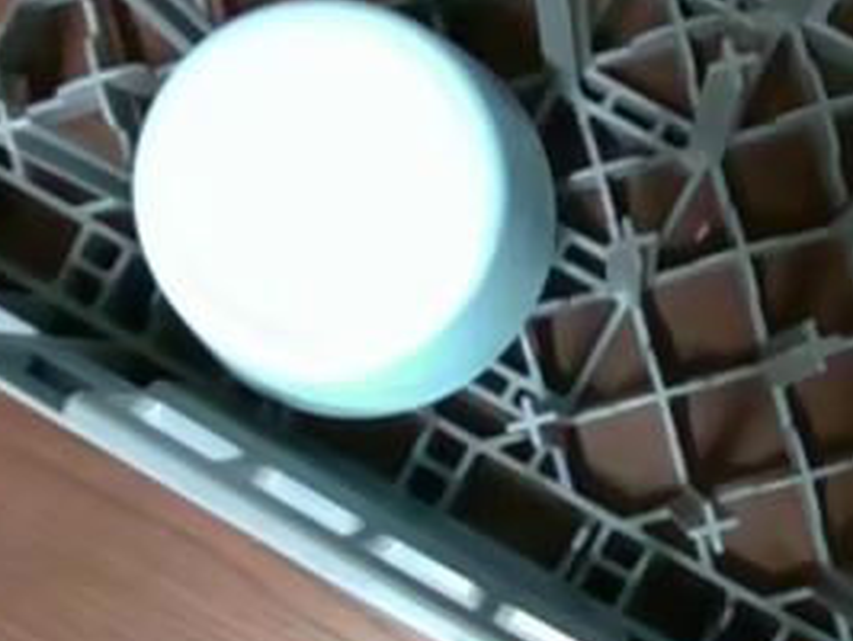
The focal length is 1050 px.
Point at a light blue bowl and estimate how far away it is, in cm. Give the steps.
Position in the image: (341, 200)
Edges: (191, 53), (495, 357)
Apparent size = √((495 - 191)² + (357 - 53)²) = 430 px
Actual size ≈ 11.1 cm
Depth = focal length · actual size / apparent size = 1050 · 11.1 / 430 = 27.1 cm
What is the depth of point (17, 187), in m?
0.355
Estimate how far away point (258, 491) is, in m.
0.275
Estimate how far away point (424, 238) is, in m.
0.267
